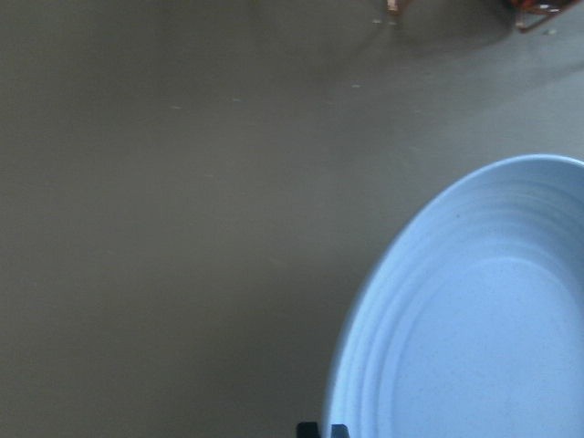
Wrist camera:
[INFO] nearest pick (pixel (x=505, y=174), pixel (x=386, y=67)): pixel (x=505, y=174)
